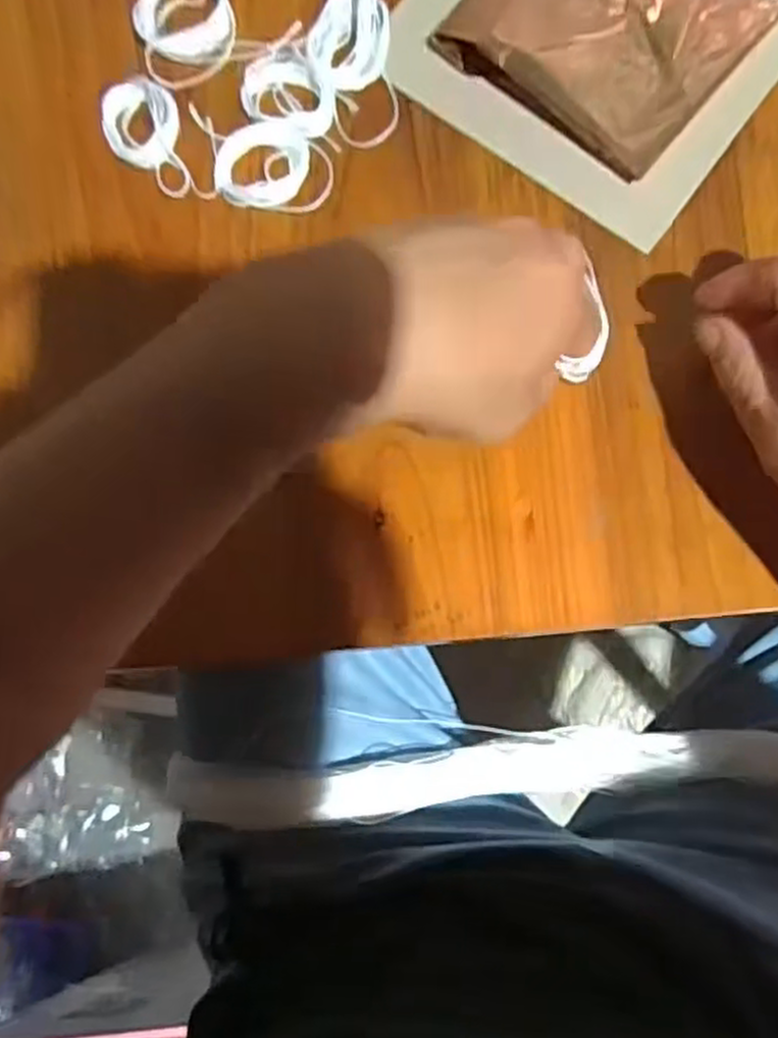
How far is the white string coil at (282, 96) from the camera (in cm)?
35.0
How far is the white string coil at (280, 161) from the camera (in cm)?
35.1
